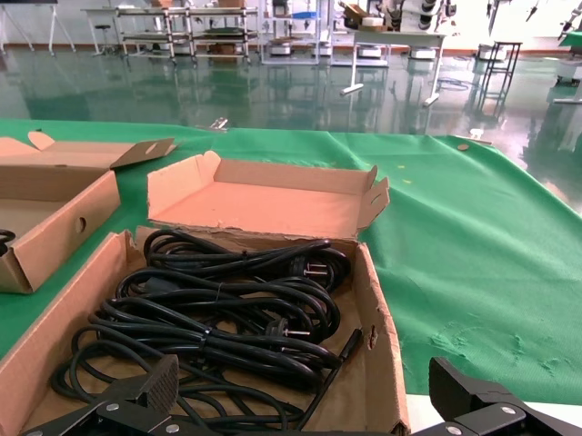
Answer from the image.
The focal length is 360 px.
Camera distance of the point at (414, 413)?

Along the camera's viewing axis, the point at (414, 413) is 25.5 cm out.

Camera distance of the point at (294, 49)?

Along the camera's viewing axis, the point at (294, 49) is 457.9 cm out.

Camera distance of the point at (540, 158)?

Along the camera's viewing axis, the point at (540, 158) is 226.8 cm out.

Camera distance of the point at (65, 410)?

Along the camera's viewing axis, the point at (65, 410) is 25.7 cm out.

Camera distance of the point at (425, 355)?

Along the camera's viewing axis, the point at (425, 355) is 29.6 cm out.

